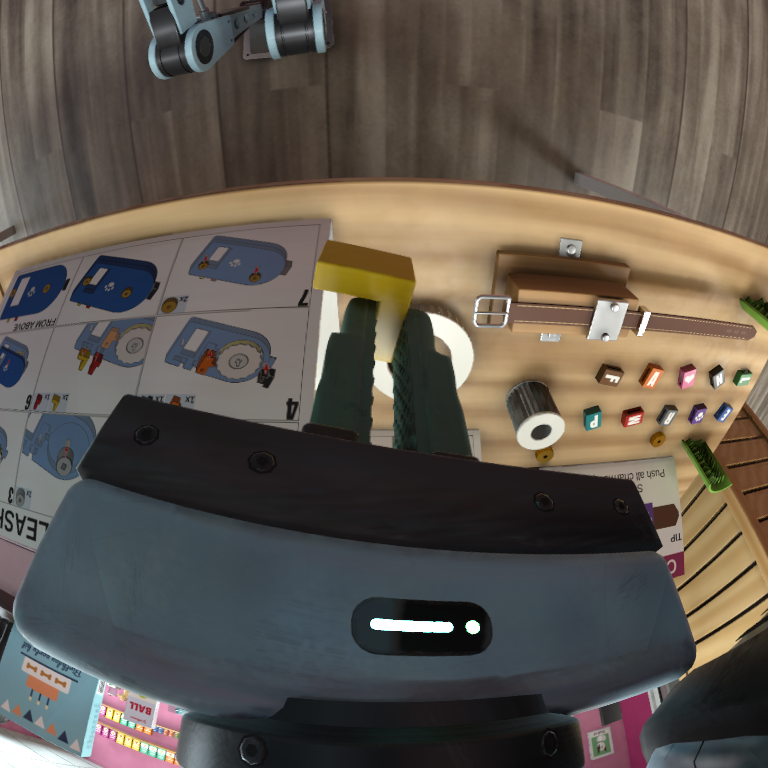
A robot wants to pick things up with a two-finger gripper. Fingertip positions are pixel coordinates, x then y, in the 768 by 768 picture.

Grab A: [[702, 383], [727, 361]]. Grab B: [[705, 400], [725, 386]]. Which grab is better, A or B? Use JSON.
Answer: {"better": "A", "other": "misses"}

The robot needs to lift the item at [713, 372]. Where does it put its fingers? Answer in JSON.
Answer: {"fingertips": [[704, 383], [725, 368]]}

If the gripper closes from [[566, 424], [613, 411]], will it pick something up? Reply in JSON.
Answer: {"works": true}

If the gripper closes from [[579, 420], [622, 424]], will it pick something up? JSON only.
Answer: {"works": false, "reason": "slips"}

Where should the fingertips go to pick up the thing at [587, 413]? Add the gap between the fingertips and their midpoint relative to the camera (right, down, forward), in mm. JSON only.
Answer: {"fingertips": [[575, 421], [605, 412]], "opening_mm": 44, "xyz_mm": [272, 43, 462]}

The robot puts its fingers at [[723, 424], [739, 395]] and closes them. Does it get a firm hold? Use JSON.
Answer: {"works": false, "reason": "misses"}

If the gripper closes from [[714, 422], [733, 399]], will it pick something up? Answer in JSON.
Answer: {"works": true}

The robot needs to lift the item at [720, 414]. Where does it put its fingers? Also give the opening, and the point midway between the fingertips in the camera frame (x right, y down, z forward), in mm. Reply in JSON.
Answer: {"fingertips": [[711, 424], [729, 394]], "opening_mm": 62, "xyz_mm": [536, 41, 458]}

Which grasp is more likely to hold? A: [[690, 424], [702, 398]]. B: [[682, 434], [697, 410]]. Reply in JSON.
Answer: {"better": "A", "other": "finger_hits_object"}

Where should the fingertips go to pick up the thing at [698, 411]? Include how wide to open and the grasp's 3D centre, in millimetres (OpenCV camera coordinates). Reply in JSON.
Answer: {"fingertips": [[680, 418], [712, 400]], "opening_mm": 64, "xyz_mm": [473, 38, 456]}

